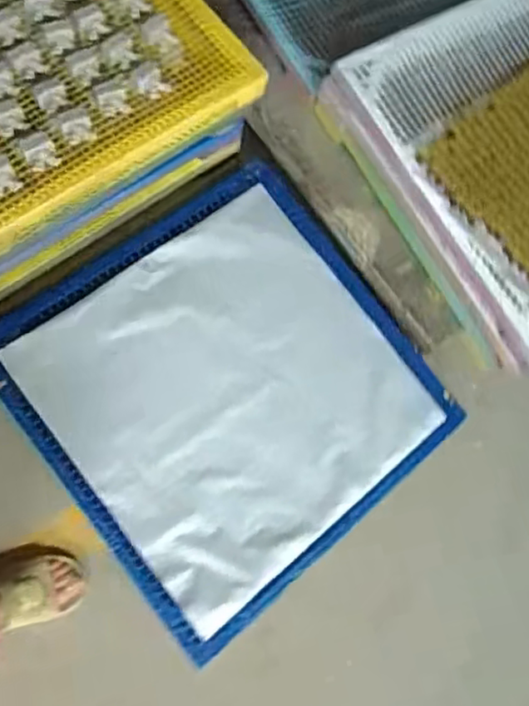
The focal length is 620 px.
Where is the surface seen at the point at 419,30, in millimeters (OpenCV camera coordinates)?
(276, -574, 1080)

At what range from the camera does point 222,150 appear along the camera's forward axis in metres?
1.173

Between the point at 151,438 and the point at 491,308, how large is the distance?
625 millimetres

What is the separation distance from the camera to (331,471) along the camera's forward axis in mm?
1042

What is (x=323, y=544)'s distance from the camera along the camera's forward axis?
1.033 m

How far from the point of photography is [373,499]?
106.8 cm

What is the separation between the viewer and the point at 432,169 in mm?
1018

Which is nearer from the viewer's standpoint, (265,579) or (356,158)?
(265,579)

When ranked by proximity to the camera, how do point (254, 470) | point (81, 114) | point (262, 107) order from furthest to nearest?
point (262, 107), point (254, 470), point (81, 114)

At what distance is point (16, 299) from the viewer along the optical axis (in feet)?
3.484

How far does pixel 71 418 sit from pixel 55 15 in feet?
2.065

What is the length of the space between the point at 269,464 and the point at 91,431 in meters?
0.290

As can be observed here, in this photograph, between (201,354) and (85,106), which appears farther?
(201,354)

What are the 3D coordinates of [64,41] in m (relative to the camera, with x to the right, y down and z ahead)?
(-0.306, -0.479, 0.958)

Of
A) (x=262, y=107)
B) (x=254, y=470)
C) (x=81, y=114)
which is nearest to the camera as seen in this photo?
(x=81, y=114)

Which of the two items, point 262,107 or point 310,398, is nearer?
point 310,398

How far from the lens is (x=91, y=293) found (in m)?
1.052

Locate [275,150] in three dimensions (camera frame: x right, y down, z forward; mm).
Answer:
(23, -405, 1227)

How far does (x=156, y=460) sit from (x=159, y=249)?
14.08 inches

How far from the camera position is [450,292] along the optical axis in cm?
110.8

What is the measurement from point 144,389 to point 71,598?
0.376 meters

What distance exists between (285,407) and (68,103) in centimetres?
58.0

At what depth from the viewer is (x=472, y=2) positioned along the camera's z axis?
111.1cm
